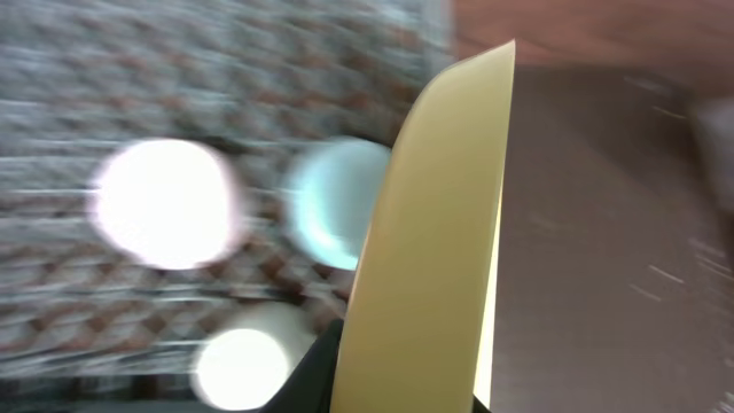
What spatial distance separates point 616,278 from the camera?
384 mm

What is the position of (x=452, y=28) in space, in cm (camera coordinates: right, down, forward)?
(10.3, -22.4, 46.4)

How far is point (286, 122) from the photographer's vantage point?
1.342 feet

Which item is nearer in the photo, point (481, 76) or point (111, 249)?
point (481, 76)

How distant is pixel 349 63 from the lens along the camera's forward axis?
43.0cm

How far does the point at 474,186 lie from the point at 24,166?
50.4cm

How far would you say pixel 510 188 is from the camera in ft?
1.338

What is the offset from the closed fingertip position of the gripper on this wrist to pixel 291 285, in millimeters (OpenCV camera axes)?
(-76, 44, 274)

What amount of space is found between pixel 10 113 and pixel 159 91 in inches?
6.33

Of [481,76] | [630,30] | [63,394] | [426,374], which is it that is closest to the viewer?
[426,374]

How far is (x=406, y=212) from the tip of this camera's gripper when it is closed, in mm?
39

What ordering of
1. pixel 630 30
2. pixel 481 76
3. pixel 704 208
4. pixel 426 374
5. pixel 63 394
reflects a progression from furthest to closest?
1. pixel 630 30
2. pixel 704 208
3. pixel 63 394
4. pixel 481 76
5. pixel 426 374

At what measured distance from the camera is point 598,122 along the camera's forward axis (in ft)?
1.418

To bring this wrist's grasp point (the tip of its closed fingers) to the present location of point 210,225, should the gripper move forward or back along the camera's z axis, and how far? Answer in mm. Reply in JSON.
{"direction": "forward", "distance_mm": 207}

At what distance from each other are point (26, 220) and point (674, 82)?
2.430 ft

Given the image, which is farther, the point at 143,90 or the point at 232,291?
the point at 143,90

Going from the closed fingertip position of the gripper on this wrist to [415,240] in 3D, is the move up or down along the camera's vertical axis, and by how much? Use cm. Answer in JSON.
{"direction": "up", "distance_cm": 2.7}

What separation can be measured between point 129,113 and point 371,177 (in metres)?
0.297

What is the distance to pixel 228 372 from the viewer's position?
0.260 metres

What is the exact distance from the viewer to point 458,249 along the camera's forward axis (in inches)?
2.71

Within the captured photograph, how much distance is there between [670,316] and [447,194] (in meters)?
0.434

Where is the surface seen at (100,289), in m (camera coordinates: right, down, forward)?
(-0.265, 0.081, 0.362)

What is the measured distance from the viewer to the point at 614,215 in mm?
402

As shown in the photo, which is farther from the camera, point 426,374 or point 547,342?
point 547,342

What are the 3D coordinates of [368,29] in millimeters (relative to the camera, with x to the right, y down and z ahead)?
(-2, -212, 442)

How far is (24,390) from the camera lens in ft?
1.111

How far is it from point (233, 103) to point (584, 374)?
0.459 metres
